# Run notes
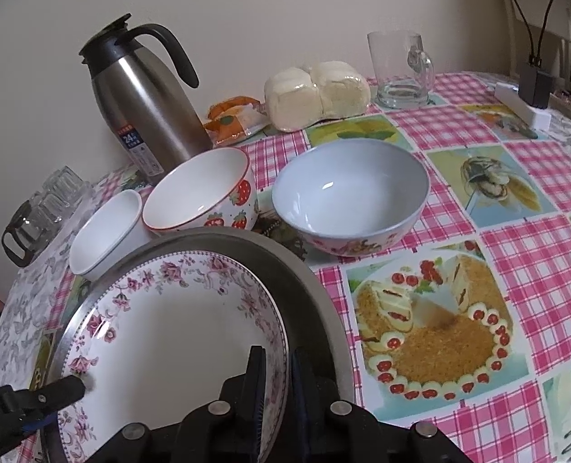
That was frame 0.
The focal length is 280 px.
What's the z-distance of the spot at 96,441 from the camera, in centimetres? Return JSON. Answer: {"estimate_cm": 11.4}
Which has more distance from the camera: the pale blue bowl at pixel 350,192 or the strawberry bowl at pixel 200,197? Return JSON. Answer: {"estimate": "strawberry bowl"}
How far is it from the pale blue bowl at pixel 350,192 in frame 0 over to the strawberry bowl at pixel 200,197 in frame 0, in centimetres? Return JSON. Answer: {"estimate_cm": 15.1}
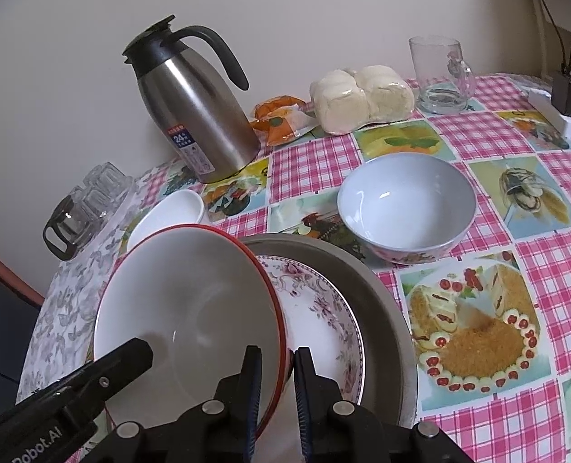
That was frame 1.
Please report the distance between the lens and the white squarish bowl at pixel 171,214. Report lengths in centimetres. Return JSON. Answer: {"estimate_cm": 34.4}
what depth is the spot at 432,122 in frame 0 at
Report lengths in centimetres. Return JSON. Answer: {"estimate_cm": 31.2}
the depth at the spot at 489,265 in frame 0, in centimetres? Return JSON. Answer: {"estimate_cm": 17.0}
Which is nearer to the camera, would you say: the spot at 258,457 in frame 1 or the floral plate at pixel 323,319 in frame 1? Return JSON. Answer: {"estimate": "spot at 258,457 in frame 1"}
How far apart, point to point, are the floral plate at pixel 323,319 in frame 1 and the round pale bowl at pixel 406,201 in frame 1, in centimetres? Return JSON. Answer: {"estimate_cm": 14.0}
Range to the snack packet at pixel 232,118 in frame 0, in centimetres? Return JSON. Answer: {"estimate_cm": 38.7}
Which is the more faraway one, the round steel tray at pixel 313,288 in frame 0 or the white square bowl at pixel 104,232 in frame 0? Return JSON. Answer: {"estimate": "white square bowl"}
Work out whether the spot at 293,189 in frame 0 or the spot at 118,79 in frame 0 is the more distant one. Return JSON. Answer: {"estimate": "spot at 118,79 in frame 0"}
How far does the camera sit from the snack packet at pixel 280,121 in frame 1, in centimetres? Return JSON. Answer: {"estimate_cm": 40.9}
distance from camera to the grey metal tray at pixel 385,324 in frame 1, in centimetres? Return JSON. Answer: {"estimate_cm": 14.3}
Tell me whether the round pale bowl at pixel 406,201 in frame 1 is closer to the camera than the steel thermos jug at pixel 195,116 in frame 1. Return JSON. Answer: {"estimate": true}
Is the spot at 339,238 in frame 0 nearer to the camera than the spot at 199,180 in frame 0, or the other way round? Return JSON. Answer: {"estimate": "spot at 339,238 in frame 0"}
